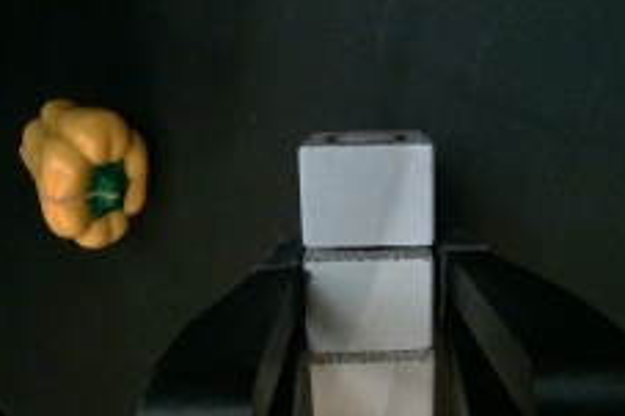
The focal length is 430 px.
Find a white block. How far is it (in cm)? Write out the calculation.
Position in the image: (356, 188)
Edge pixels: (301, 190), (430, 190)
Span in pixels = 430 - 301 = 129 px
Physical span ≈ 3.4 cm
Distance = focal length · physical span / span in pixels = 430 · 3.4 / 129 = 11.3 cm
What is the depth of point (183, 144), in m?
0.21
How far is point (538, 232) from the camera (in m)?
0.16
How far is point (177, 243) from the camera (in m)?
0.23
